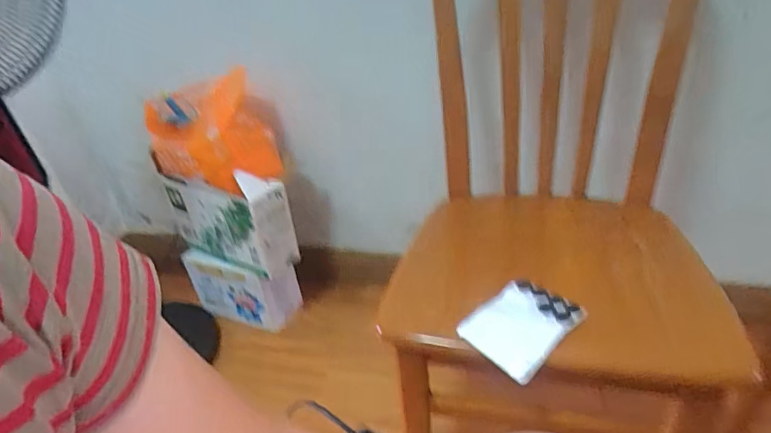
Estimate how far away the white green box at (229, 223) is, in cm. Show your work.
Edge pixels: (174, 223), (294, 223)
True size ~ 30.3 cm
Size in the image = 294 - 174 = 120 px
Focal length ~ 470 px
Distance = focal length * true size / size in the image = 470 * 30.3 / 120 = 118.7 cm
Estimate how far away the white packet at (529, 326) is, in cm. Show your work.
Edge pixels: (565, 298), (501, 371)
True size ~ 12.5 cm
Size in the image = sqrt((565 - 501)**2 + (371 - 298)**2) = 97 px
Distance = focal length * true size / size in the image = 470 * 12.5 / 97 = 60.6 cm
